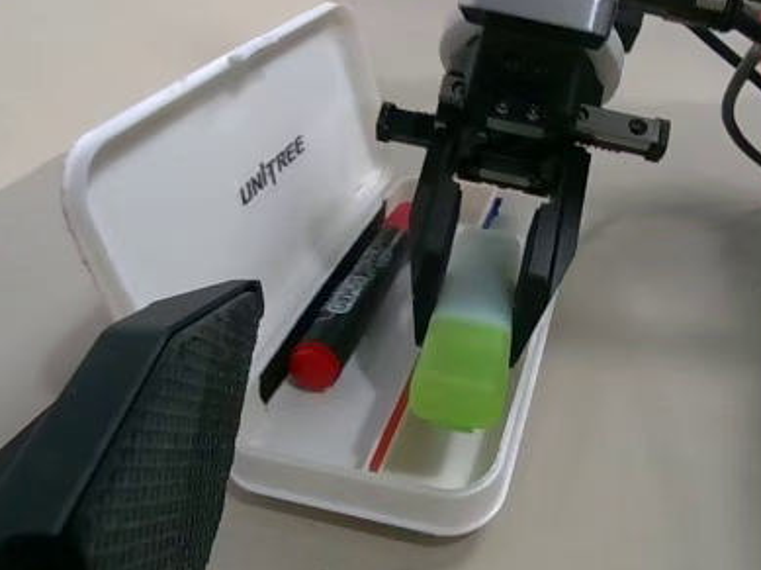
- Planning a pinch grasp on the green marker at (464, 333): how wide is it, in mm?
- Just about 25 mm.
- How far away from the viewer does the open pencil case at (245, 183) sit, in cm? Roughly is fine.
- Close to 24 cm.
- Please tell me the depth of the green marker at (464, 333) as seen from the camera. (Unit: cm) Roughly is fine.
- It's roughly 23 cm from the lens.
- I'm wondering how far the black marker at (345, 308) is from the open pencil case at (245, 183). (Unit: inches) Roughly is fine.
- About 2 in, straight-line.
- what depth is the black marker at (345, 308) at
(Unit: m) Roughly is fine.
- It's 0.25 m away.
